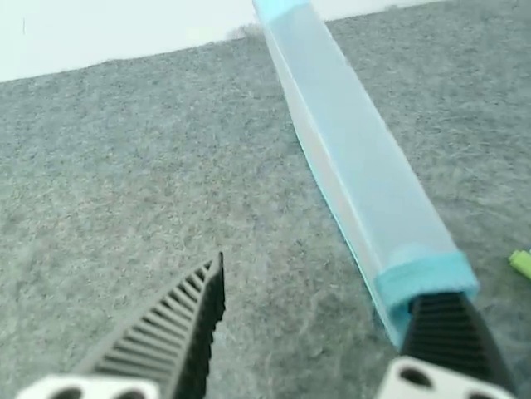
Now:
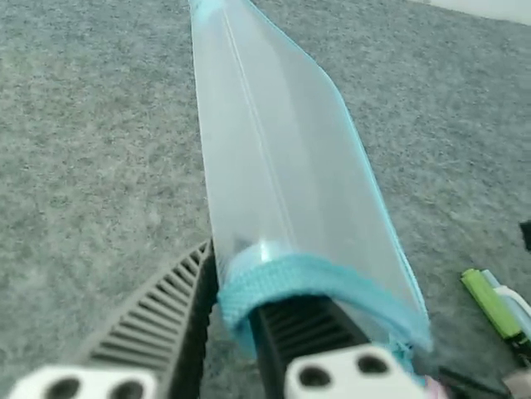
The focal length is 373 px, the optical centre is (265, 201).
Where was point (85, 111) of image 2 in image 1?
[124, 219]
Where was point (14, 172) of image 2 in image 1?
[81, 289]
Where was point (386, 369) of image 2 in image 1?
on the gripper
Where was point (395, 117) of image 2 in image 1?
[395, 126]
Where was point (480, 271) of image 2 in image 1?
[527, 251]
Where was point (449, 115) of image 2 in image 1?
[448, 104]
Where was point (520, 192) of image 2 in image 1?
out of view
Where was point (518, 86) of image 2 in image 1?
[513, 49]
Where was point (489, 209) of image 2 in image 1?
[519, 183]
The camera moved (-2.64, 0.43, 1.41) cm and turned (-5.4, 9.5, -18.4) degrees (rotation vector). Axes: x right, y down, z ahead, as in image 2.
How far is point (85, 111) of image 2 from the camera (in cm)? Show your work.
Same point in image 1: (124, 219)
Lens distortion: small
Without the rotation = (124, 219) rotated by (5.4, -9.5, 18.4) degrees = (55, 124)
Parallax in x = 55 - 85 = -30 px
Pixels from centre = 55 - 265 = -210 px
Depth = (focal length * move right - pixels from centre * move ahead) / parallax = (373 * (-2.64) - (-210) * 1.41) / (-30) = (-984.72 - (-296.1)) / (-30) = -688.62 / (-30) = 23.0 cm
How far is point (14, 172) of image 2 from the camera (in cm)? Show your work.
Same point in image 1: (81, 289)
Lens distortion: small
Without the rotation = (81, 289) rotated by (5.4, -9.5, 18.4) degrees = (-15, 182)
Parallax in x = -15 - 14 = -29 px
Pixels from centre = -15 - 265 = -280 px
Depth = (focal length * move right - pixels from centre * move ahead) / parallax = (373 * (-2.64) - (-280) * 1.41) / (-29) = (-984.72 - (-394.8)) / (-29) = -589.92 / (-29) = 20.3 cm
